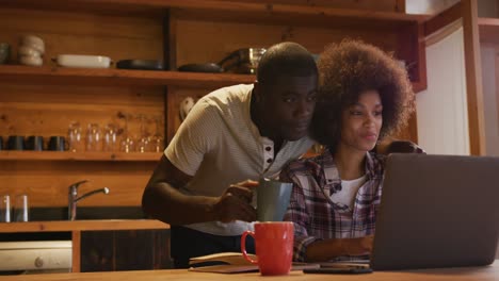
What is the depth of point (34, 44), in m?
3.52
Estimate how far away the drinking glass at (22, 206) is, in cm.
353.3
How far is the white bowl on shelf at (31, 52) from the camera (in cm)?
350.0
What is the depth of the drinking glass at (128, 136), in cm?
371.7
